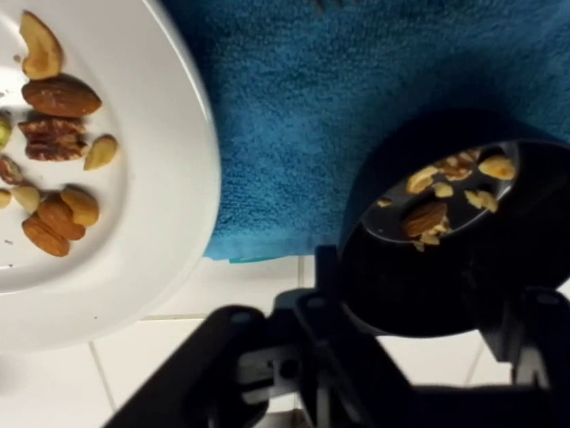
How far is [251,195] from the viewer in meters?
0.208

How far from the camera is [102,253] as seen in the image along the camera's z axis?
0.208 meters

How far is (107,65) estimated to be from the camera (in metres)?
0.159

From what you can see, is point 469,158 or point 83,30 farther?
point 469,158

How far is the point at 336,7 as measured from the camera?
160mm

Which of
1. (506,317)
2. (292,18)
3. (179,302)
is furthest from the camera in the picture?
(179,302)

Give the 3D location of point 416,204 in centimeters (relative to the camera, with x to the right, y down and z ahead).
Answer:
(5.6, -0.4, 20.9)

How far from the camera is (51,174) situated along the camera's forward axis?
190mm

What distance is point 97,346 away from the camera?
0.892 ft

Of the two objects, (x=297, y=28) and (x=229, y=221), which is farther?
(x=229, y=221)

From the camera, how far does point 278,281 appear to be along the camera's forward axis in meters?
0.247

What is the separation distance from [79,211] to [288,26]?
0.103m

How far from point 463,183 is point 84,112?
0.476 ft

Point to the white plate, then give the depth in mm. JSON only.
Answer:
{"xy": [167, 170], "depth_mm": 180}

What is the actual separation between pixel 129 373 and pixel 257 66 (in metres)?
0.199

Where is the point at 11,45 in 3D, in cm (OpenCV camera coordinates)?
(-8.6, -5.3, 16.2)

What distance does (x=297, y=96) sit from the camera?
17.5 centimetres

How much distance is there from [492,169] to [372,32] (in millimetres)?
74
